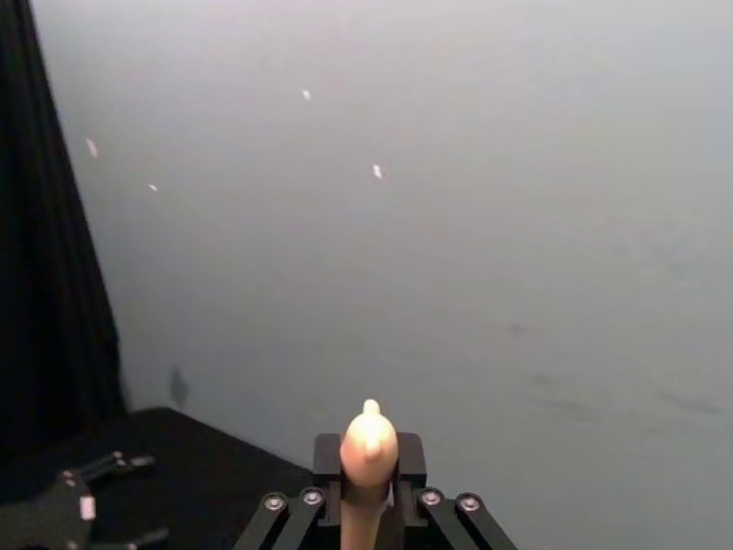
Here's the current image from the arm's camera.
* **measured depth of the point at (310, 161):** 57.1 cm.
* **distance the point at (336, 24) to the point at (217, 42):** 19.1 cm.
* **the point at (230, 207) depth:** 68.2 cm.
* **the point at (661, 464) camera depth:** 40.2 cm.
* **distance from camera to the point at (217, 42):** 62.7 cm.
